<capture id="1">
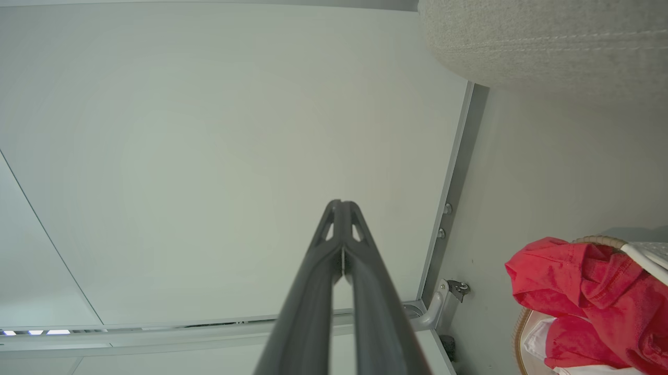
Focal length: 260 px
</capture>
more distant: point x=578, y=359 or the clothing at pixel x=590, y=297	point x=578, y=359
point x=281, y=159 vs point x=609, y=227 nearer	point x=609, y=227
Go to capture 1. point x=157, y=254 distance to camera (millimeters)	759
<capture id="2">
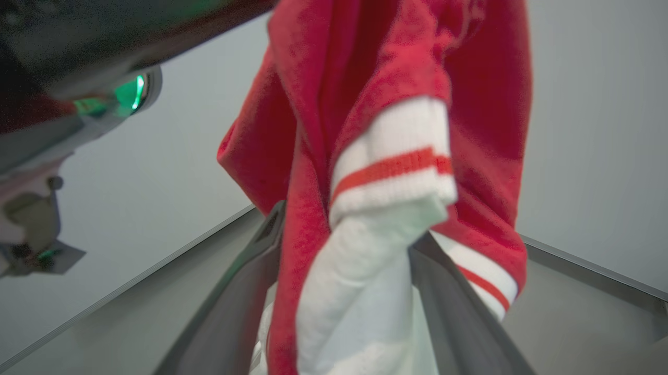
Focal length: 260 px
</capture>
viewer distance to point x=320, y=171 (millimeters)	89
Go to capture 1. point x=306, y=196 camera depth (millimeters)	734
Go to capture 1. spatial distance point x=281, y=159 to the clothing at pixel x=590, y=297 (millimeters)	616
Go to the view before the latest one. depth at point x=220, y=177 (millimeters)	675
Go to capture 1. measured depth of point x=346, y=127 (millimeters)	657
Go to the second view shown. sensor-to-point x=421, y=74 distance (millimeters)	70
